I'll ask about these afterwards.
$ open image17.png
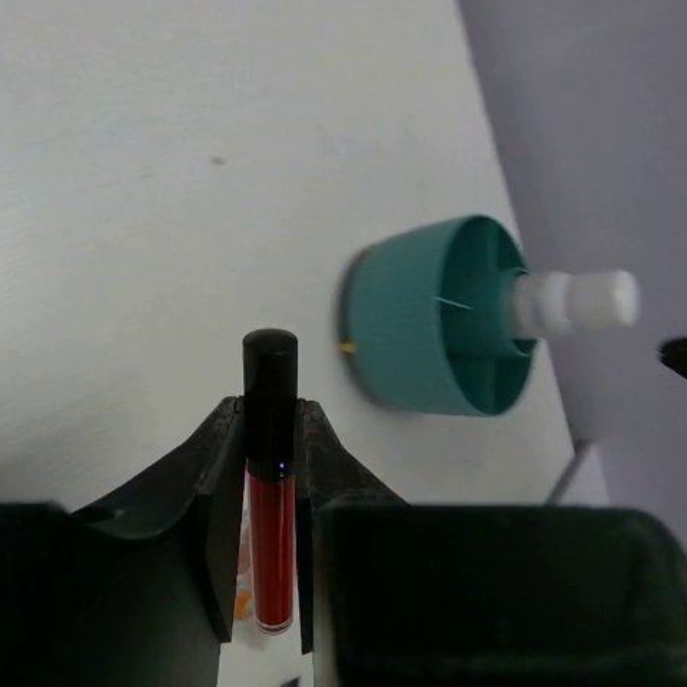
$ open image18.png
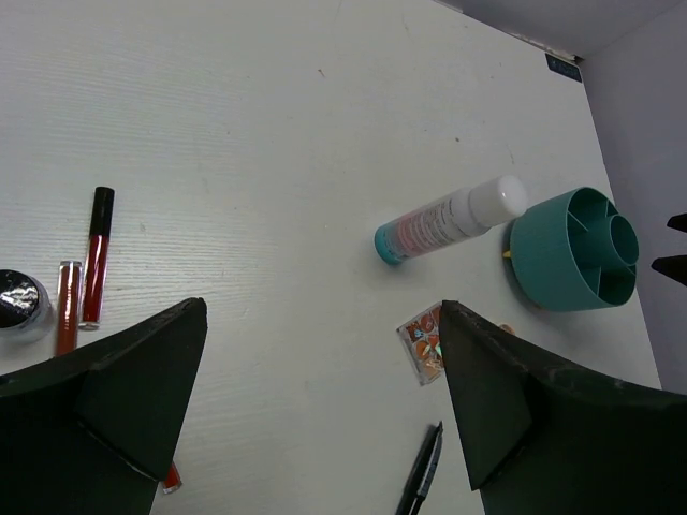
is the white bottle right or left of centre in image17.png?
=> right
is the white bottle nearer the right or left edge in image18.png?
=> right
